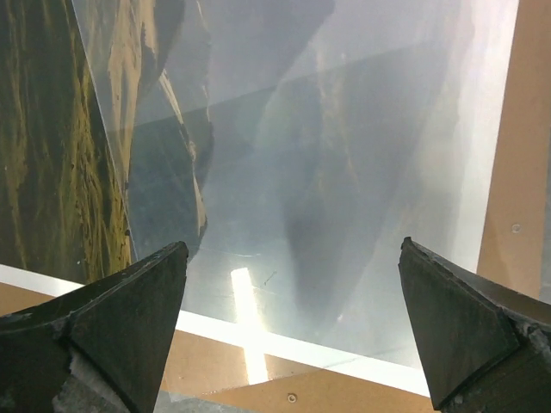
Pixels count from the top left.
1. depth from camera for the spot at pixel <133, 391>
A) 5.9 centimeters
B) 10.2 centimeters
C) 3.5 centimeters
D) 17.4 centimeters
B
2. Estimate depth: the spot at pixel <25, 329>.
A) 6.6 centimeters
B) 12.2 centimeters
A
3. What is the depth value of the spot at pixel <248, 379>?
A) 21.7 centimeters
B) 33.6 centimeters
A
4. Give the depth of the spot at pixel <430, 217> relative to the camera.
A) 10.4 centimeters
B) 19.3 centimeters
B
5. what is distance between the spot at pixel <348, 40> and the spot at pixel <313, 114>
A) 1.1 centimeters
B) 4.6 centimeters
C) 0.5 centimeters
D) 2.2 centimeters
B
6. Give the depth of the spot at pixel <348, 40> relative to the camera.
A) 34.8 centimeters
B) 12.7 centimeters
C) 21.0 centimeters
C
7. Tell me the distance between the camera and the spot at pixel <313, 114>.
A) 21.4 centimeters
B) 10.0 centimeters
A
